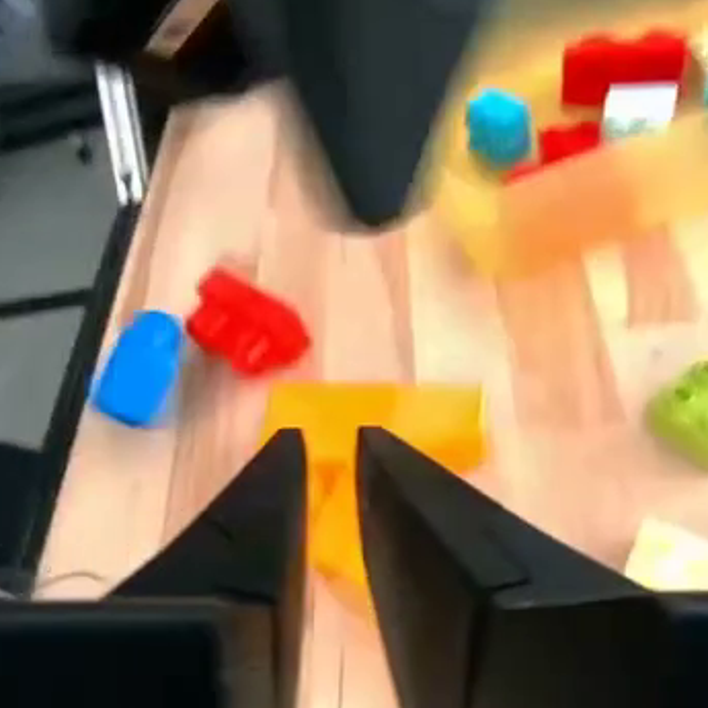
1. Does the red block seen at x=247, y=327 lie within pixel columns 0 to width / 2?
Yes
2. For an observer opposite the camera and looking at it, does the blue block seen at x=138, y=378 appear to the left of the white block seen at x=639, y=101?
No
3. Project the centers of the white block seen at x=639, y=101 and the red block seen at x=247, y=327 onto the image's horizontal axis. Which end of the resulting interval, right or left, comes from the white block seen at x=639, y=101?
Right
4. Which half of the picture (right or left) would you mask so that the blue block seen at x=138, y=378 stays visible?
Right
